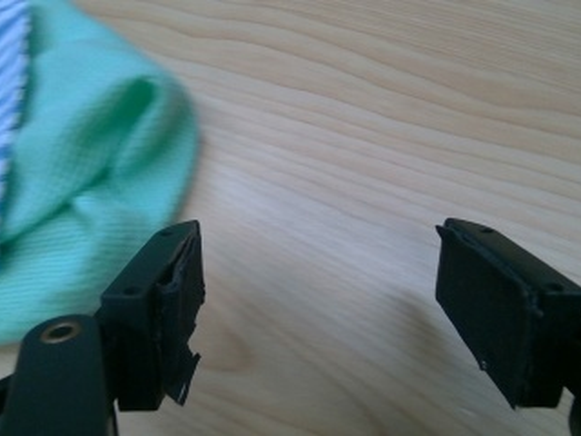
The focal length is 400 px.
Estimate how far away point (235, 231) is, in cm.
12.9
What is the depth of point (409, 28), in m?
0.169
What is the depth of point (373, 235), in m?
0.125
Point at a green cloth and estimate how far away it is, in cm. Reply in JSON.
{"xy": [104, 149], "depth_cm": 13.6}
